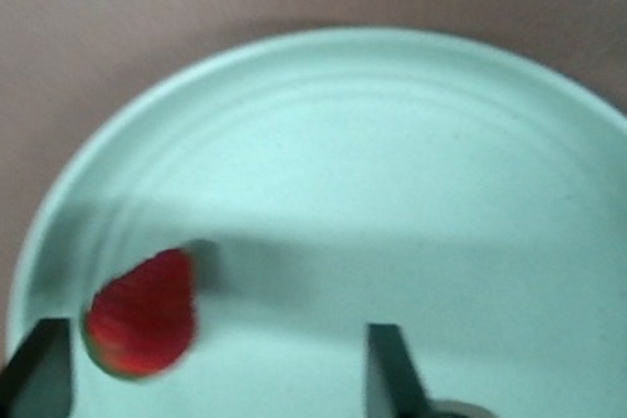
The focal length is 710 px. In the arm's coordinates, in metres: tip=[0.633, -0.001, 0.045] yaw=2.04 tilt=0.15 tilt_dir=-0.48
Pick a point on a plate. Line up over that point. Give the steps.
Plate: pixel (429, 184)
Going straight down, the gripper lands at: (249, 287)
Error right in the image ≈ 0.053 m
Error up in the image ≈ 0.033 m
Image right, in the arm's axes = (cos(yaw), sin(yaw)) = (cos(2.04), sin(2.04)) = (-0.452, 0.892)
Image up, in the arm's axes = (-sin(yaw), cos(yaw)) = (-0.892, -0.452)
Move = error right × image right + error up × image up = 0.053 × (-0.452, 0.892) + 0.033 × (-0.892, -0.452) = (-0.053, 0.032) m
Goal = tip + move = (0.633, -0.001) + (-0.053, 0.032) = (0.580, 0.031) m
Length of the move = √((-0.053)² + 0.032²) = 0.062 m
Lined up to begin with (within 0.02 m)? 0.062 ≥ 0.02, so no
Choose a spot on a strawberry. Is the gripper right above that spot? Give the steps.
Strawberry: pixel (140, 318)
Going straight down, the gripper lands at: (249, 287)
Error right in the image ≈ -0.023 m
Error up in the image ≈ 0.006 m (measured in the arm's xy plane; from this camera angle, the point appears below the landing spot)
Image right, in the arm's axes = (cos(yaw), sin(yaw)) = (cos(2.04), sin(2.04)) = (-0.452, 0.892)
Image up, in the arm's axes = (-sin(yaw), cos(yaw)) = (-0.892, -0.452)
Move = error right × image right + error up × image up = -0.023 × (-0.452, 0.892) + 0.006 × (-0.892, -0.452) = (0.005, -0.023) m
Goal = tip + move = (0.633, -0.001) + (0.005, -0.023) = (0.638, -0.024) m
Length of the move = √(0.005² + (-0.023)²) = 0.024 m
Lined up (within 0.02 m)? 0.024 ≥ 0.02, so no
